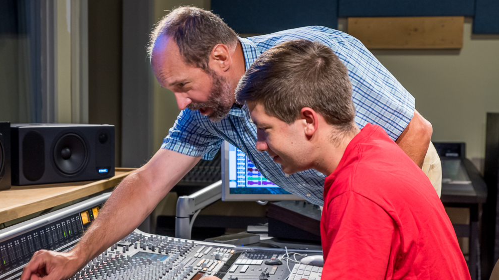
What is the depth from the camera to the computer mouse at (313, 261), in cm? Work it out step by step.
Edge pixels: (300, 259), (323, 261)
Physical size across the view ≈ 7.8 cm
Size in pixels = √((323 − 300)² + (261 − 259)²) = 23 px
Focal length ≈ 460 px
Depth = focal length × physical size / size in pixels = 460 × 7.8 / 23 = 156.0 cm
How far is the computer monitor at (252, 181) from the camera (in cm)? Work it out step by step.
Edge pixels: (221, 198), (303, 198)
Physical size across the view ≈ 37.6 cm
Size in pixels = 303 − 221 = 82 px
Depth = focal length × physical size / size in pixels = 460 × 37.6 / 82 = 210.9 cm
